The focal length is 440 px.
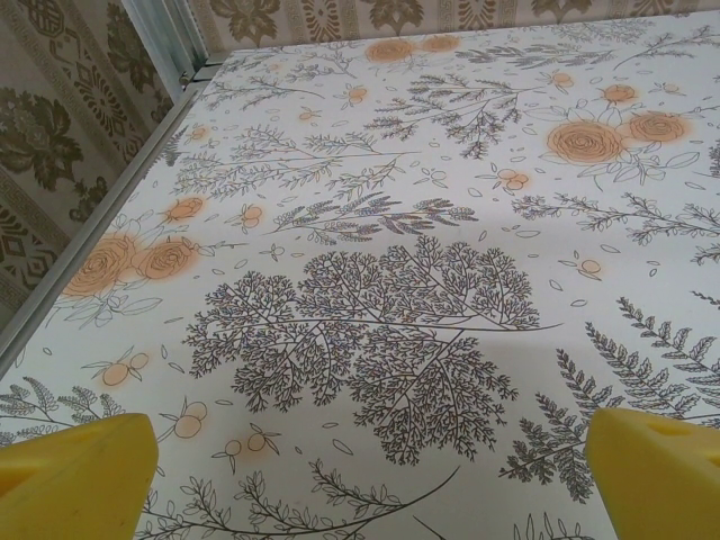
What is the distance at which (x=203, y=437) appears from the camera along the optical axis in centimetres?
17.0

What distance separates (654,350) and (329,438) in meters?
0.128

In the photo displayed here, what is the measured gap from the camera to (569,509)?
0.449 ft

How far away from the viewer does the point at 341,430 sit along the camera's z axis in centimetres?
16.4

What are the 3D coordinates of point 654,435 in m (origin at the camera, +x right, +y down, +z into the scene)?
(0.051, 0.029, 0.076)

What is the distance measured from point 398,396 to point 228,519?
7.3cm

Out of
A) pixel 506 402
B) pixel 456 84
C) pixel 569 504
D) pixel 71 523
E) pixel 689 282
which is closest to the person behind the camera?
pixel 71 523

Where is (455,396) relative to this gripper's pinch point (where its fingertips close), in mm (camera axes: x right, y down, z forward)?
(33, 13, 72)

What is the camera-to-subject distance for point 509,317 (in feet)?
0.602

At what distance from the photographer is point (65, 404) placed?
0.615ft

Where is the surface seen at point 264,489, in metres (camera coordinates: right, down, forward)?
(-0.035, 0.077, 0.154)

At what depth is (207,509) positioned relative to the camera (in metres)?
0.153

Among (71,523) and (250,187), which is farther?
(250,187)

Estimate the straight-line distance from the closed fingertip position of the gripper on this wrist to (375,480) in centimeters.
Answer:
6.9

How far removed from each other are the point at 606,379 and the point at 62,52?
1.356 ft

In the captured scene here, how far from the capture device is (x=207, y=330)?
202mm

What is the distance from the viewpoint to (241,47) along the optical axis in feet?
1.447

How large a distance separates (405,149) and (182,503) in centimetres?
21.3

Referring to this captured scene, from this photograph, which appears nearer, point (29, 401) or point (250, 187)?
point (29, 401)

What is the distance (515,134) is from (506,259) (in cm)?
9.9

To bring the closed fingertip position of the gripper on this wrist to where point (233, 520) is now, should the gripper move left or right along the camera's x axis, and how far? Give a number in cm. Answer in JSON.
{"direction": "left", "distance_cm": 4.7}

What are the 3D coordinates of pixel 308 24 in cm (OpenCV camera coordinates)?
(-5.3, -23.6, 41.6)

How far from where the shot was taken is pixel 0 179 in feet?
0.942

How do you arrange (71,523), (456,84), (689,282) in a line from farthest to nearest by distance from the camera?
(456,84), (689,282), (71,523)

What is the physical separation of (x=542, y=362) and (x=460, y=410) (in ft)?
0.123

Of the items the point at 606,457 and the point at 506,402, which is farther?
the point at 506,402

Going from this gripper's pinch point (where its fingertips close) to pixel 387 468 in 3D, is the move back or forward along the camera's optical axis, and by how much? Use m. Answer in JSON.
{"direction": "forward", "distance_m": 0.059}
